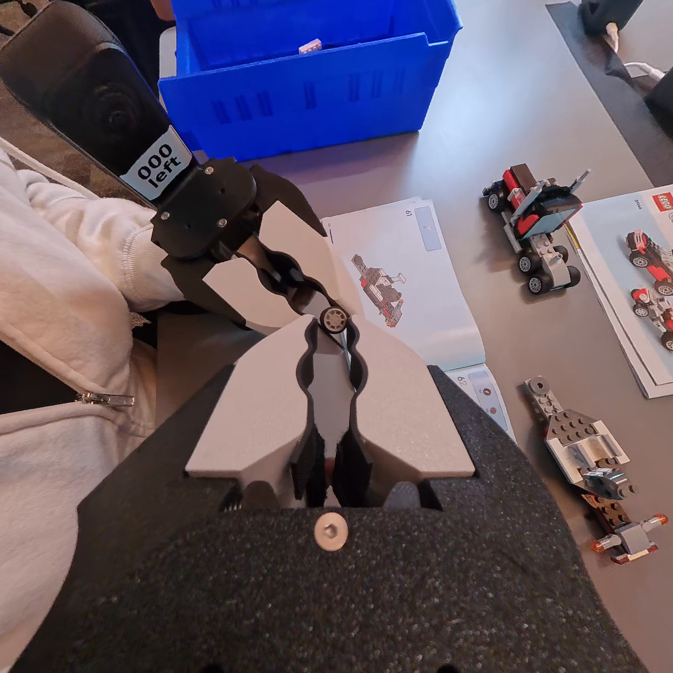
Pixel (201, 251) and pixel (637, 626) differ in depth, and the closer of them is pixel (201, 251).
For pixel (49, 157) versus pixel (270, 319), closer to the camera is pixel (270, 319).
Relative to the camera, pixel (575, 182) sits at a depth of 25.1 cm.
